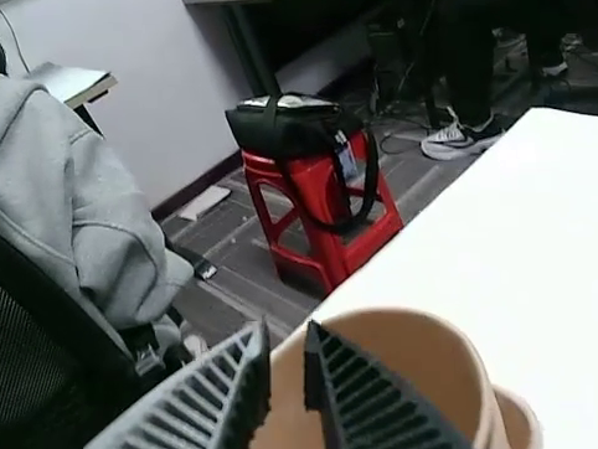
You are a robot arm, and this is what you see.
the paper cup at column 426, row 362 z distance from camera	0.18 meters
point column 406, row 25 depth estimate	2.08 meters
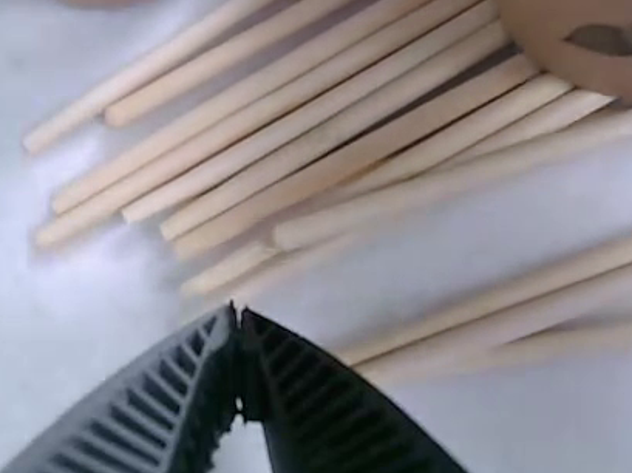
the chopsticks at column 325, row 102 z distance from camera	0.14 meters
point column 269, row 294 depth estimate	0.14 meters
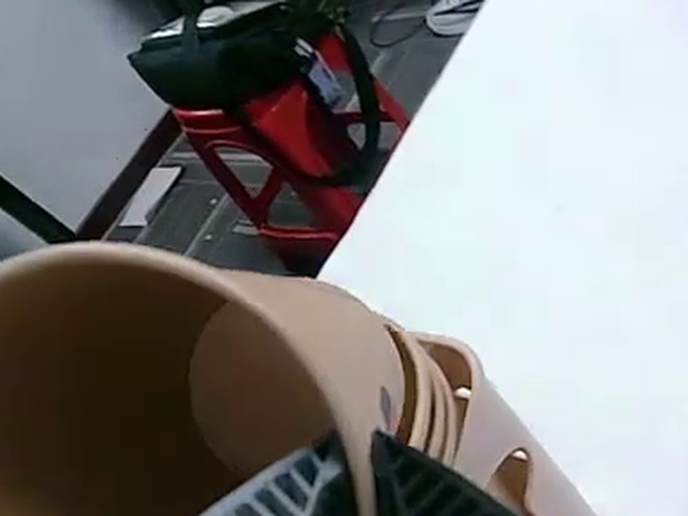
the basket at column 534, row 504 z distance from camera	0.25 meters
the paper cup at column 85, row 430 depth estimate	0.17 meters
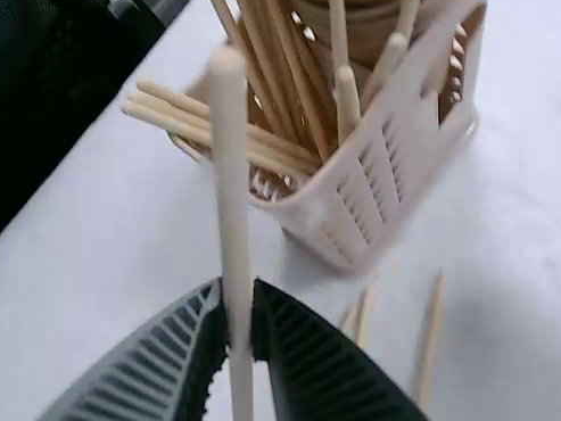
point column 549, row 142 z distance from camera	0.32 meters
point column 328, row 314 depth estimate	0.33 meters
